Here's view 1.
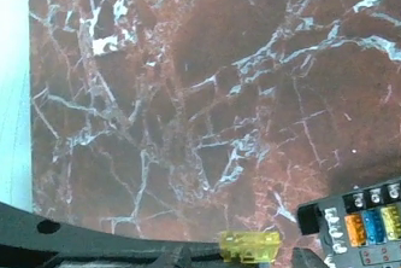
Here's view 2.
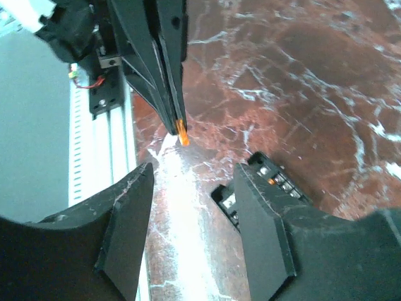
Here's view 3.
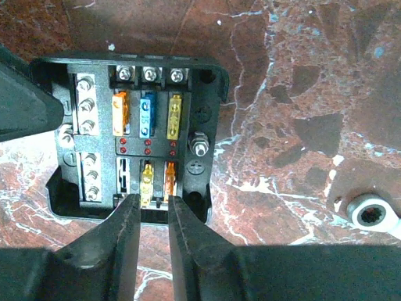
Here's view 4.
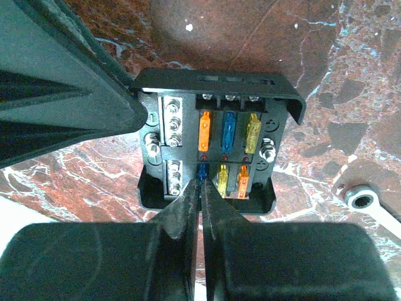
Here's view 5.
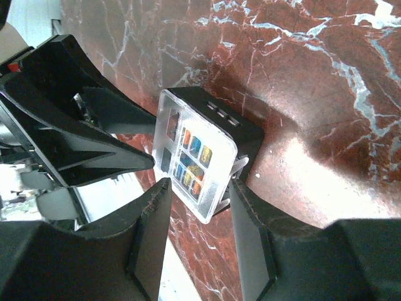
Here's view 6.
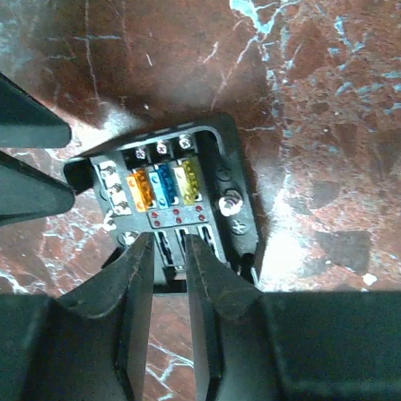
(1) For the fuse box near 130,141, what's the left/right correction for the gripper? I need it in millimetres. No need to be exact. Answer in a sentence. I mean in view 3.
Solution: The lateral move that lines the hand up with the fuse box near 130,141 is 7 mm left.
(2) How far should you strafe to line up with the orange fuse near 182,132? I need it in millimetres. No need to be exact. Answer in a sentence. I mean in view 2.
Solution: The side-to-side move that centers the gripper on the orange fuse near 182,132 is 4 mm left.
